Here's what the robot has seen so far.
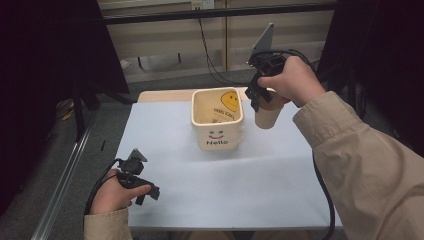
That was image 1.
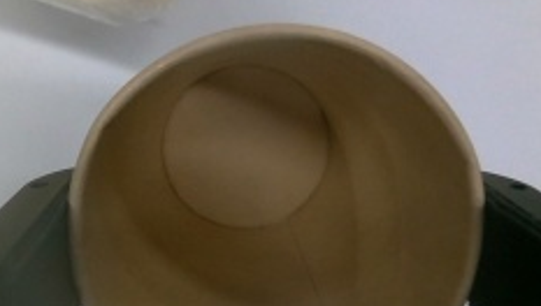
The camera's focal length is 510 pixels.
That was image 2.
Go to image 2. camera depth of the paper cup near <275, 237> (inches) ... 7.0
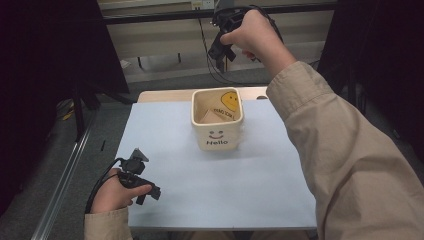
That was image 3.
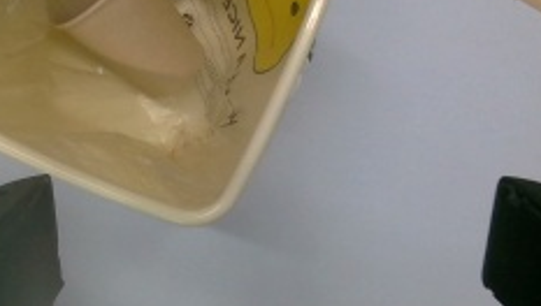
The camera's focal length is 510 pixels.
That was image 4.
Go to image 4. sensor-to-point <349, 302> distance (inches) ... 17.3
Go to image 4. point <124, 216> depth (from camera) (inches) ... 15.7
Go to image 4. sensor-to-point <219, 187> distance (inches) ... 10.6
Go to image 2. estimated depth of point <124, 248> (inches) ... 4.5
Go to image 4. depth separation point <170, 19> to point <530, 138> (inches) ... 4.1
